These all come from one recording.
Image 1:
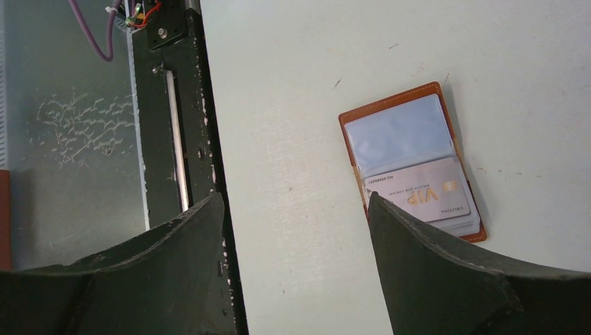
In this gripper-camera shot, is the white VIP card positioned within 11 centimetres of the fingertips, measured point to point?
Nope
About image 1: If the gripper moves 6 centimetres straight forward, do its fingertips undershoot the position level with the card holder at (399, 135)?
Yep
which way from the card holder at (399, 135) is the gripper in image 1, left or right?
left
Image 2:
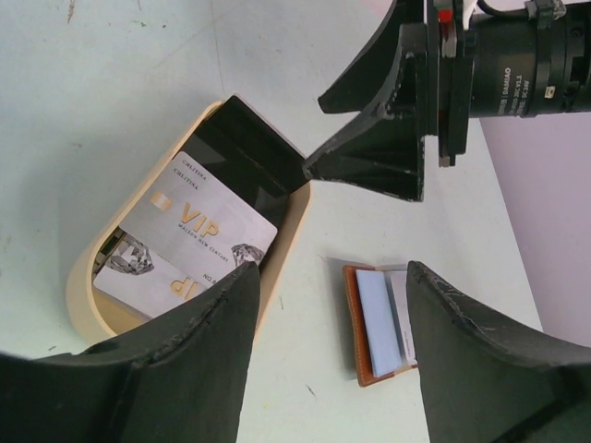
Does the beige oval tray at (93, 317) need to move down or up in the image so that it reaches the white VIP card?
up
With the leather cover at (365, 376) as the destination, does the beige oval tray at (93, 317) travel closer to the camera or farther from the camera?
farther
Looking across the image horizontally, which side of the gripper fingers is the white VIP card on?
left
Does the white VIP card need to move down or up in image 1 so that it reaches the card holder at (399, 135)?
up
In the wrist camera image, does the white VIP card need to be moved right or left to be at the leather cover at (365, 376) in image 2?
right
